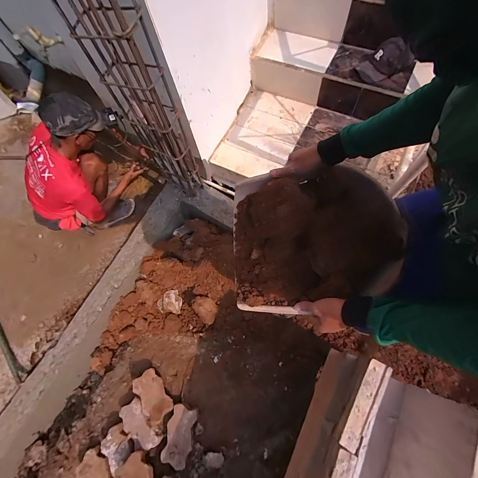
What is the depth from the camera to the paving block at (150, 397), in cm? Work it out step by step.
Edge pixels: (137, 377), (161, 423)
True size across the view ≈ 23.6 cm
Apparent size = sqrt((161 - 137)^2 + (423 - 377)^2) = 52 px
Focal length ≈ 250 px
Distance from the camera = focal length * true size / apparent size = 250 * 23.6 / 52 = 113.5 cm
